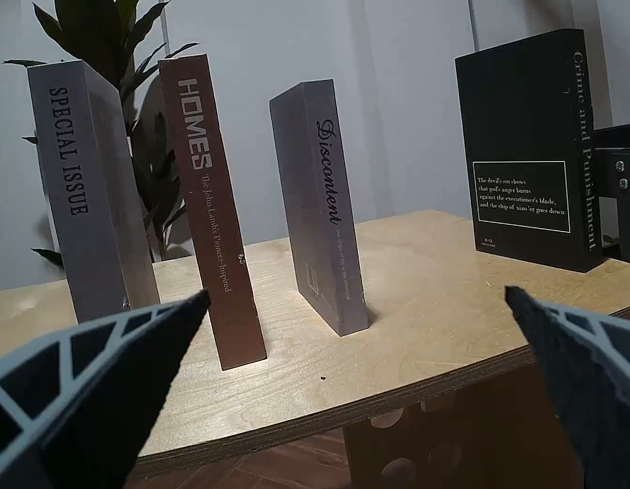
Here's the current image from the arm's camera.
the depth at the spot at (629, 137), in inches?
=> The spot at (629, 137) has a depth from the camera of 33.6 in.
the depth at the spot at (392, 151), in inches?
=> The spot at (392, 151) has a depth from the camera of 73.0 in.
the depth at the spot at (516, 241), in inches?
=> The spot at (516, 241) has a depth from the camera of 21.9 in.
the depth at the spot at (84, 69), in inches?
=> The spot at (84, 69) has a depth from the camera of 12.6 in.
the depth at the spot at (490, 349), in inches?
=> The spot at (490, 349) has a depth from the camera of 14.4 in.
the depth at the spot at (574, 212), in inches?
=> The spot at (574, 212) has a depth from the camera of 18.3 in.
